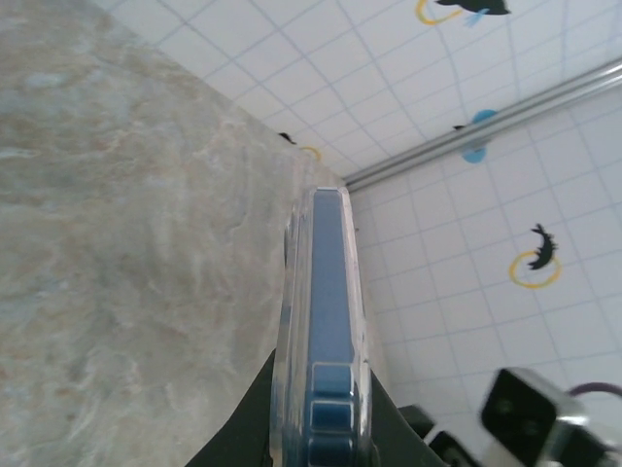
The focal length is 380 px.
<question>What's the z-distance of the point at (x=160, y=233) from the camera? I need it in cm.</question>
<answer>Somewhere near 36.2 cm.</answer>
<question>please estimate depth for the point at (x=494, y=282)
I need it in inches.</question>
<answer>Roughly 28.1 in from the viewpoint.</answer>
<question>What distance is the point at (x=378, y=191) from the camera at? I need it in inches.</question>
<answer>The camera is 34.4 in from the point at (x=378, y=191).</answer>
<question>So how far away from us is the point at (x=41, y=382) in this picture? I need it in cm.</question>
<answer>24.0 cm from the camera.</answer>
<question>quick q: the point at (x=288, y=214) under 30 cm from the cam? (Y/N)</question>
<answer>N</answer>
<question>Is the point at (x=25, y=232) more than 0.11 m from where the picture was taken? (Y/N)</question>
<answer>Y</answer>
